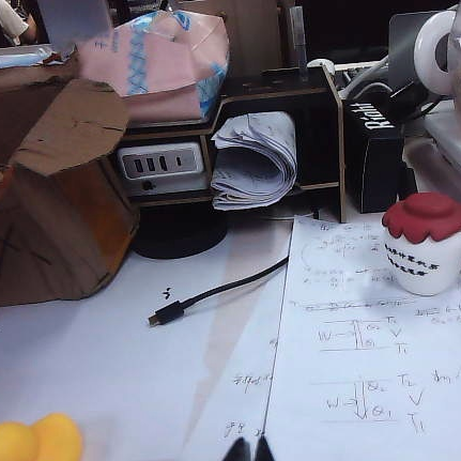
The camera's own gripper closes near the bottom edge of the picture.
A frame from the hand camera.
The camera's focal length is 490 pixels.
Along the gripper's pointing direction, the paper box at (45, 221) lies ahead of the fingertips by 25 cm.
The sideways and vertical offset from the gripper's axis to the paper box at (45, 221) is 18 cm to the left and 8 cm down.
